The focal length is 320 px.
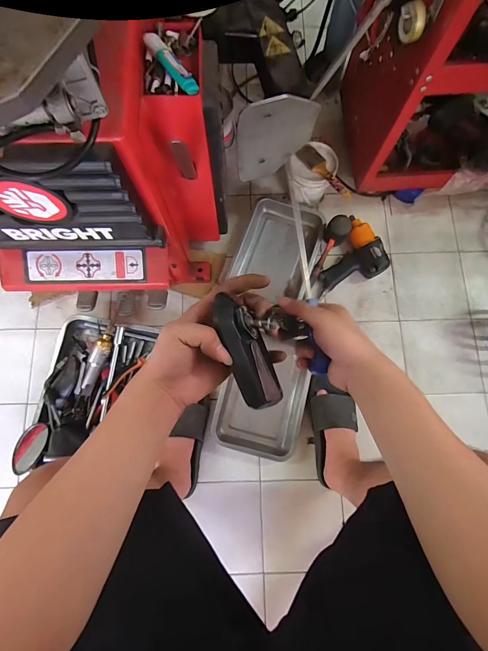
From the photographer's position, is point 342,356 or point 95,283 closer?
point 342,356

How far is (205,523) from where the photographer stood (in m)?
0.796

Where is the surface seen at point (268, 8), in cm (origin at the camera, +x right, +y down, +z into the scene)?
(5.3, -66.9, 67.3)

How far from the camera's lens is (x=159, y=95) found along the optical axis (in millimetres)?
460

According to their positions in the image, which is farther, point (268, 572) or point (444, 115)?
point (444, 115)

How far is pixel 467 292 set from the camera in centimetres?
91.5

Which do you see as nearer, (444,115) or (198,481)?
(198,481)

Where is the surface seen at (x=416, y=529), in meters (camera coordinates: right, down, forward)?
(0.158, 0.187, 0.293)

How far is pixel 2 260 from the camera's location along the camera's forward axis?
649mm

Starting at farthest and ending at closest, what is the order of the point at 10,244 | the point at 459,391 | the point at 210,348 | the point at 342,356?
the point at 459,391
the point at 10,244
the point at 342,356
the point at 210,348

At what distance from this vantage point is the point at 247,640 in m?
0.338

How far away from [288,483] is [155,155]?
2.561ft

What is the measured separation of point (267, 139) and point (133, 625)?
77.9 cm

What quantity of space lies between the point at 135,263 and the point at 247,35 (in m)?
0.533

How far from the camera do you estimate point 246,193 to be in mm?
969

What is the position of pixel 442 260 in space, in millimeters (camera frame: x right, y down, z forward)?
(566, -185, 909)

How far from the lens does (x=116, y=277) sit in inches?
25.81

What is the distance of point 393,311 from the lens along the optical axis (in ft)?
2.941

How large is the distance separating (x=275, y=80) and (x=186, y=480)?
873 mm

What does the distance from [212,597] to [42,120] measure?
1.746ft

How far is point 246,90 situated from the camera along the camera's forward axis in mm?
1058

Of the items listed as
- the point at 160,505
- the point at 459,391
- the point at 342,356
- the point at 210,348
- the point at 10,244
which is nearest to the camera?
the point at 210,348

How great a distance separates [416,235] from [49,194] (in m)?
0.923
